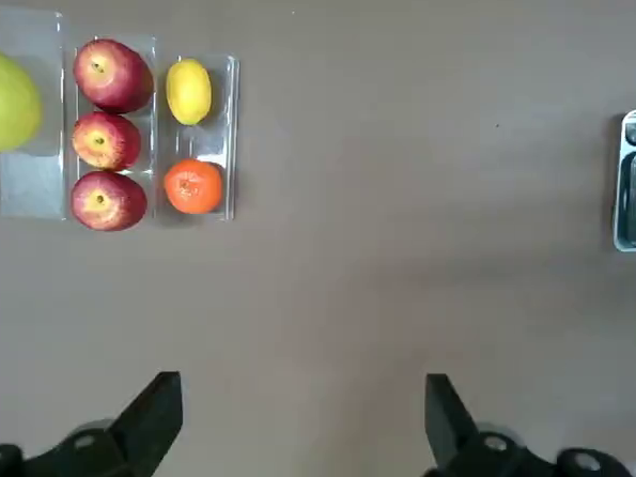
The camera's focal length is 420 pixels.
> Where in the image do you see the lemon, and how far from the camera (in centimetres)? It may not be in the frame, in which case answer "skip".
column 188, row 91, 53.9 cm
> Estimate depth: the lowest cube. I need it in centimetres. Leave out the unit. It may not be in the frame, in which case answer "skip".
skip
